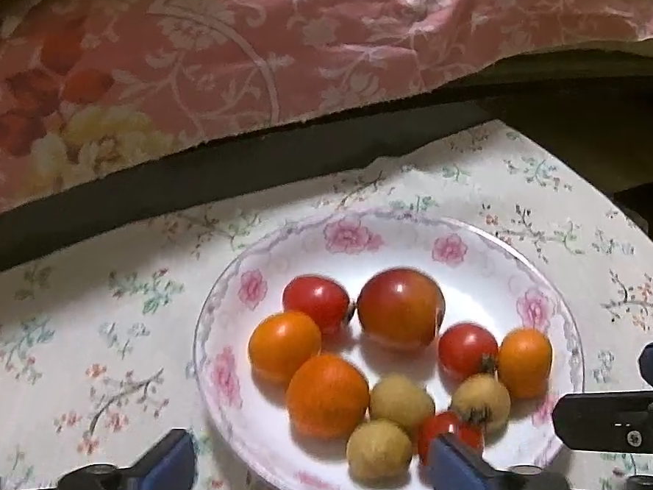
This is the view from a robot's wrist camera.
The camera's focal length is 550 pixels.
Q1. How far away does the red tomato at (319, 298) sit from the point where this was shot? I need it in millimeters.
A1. 265

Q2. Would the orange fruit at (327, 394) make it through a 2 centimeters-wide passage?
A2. no

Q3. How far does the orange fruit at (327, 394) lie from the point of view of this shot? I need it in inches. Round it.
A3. 9

